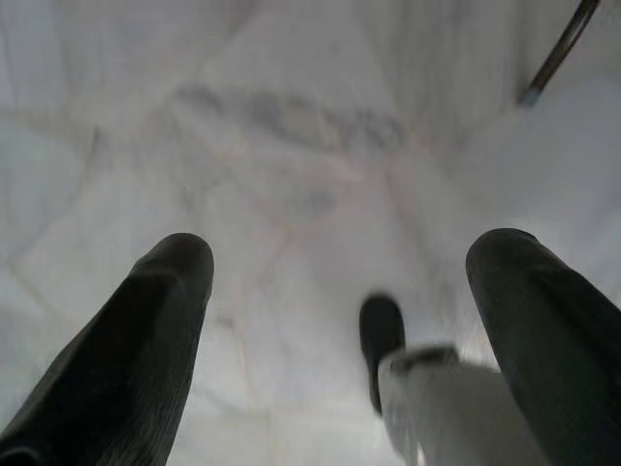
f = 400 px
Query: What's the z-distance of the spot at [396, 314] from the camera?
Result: 598 millimetres
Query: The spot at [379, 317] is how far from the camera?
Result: 593 millimetres
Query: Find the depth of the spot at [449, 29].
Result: 603 millimetres
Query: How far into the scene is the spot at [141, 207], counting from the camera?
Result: 629 millimetres
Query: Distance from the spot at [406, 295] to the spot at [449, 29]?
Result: 412 millimetres
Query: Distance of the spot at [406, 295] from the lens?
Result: 604 millimetres
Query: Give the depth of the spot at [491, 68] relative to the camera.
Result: 599 millimetres
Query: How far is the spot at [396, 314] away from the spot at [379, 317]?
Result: 27 millimetres
